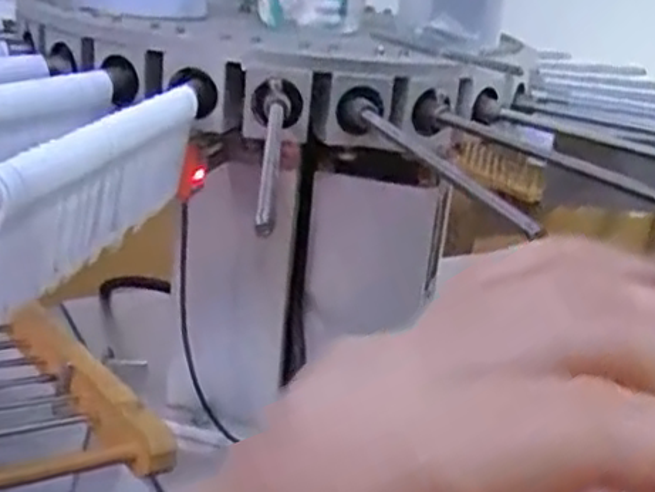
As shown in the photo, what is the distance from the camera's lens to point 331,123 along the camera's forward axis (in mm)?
552

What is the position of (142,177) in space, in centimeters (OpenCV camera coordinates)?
(-10.0, -3.8, 46.6)

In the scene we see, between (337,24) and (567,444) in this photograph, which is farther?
(337,24)

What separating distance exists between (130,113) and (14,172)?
4.07 inches

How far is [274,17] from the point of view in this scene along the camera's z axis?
63.5cm

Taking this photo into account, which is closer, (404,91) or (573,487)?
(573,487)

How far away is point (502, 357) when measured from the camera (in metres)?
0.14

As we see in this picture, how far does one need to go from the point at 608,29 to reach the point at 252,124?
2.518 feet

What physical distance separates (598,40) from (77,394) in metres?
0.88

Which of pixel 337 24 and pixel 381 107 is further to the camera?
pixel 337 24

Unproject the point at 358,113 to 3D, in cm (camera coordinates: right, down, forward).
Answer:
(1.9, -8.2, 52.3)

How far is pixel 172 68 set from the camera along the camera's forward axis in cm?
55.2

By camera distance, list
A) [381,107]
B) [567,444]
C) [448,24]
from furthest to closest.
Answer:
[448,24] → [381,107] → [567,444]

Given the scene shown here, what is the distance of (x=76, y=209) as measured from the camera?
1.300ft

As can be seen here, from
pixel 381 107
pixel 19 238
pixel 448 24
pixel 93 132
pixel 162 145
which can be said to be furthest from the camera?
pixel 448 24

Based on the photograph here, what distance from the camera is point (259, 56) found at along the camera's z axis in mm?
542

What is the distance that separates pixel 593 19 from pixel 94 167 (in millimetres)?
887

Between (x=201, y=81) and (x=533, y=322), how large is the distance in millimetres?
419

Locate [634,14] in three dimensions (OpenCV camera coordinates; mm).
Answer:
(412, -310, 1123)

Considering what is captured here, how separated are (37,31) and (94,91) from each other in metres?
0.13

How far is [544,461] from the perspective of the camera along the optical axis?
0.12 meters

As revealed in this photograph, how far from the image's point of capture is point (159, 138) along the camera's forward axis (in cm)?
46.3

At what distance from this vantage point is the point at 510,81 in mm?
608
